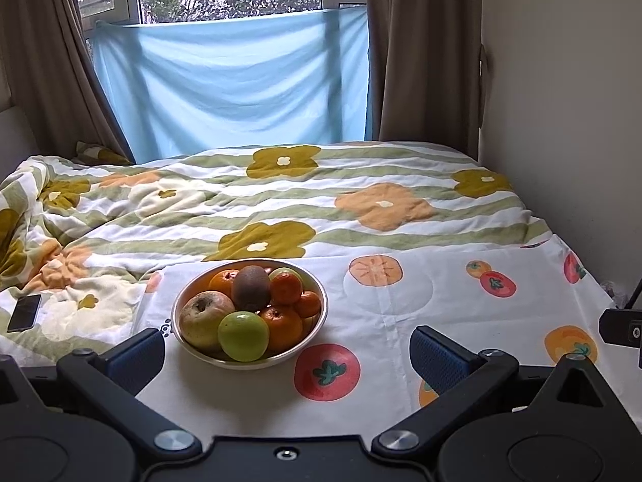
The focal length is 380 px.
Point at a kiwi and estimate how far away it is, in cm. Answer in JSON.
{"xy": [252, 282], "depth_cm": 45.4}
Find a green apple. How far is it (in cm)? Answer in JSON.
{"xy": [243, 333], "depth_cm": 38.7}
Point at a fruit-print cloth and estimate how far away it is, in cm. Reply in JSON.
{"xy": [532, 303], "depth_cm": 47.4}
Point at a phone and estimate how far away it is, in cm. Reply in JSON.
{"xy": [22, 319], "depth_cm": 75.8}
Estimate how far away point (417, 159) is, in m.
1.353
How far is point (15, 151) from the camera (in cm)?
132.7
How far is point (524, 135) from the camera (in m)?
1.202
